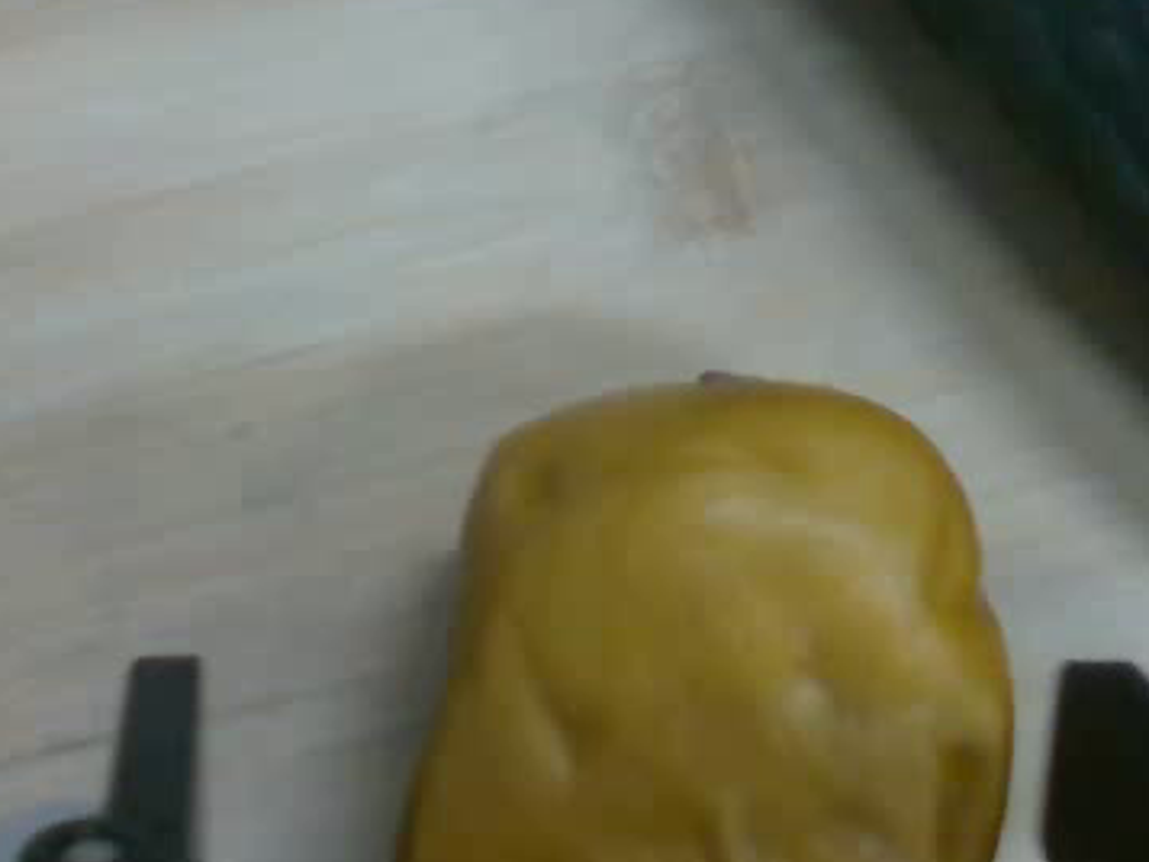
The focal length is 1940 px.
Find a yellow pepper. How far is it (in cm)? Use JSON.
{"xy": [712, 789], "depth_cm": 17.1}
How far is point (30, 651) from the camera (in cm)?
22.9
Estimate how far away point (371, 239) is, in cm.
23.5
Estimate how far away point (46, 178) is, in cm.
24.0
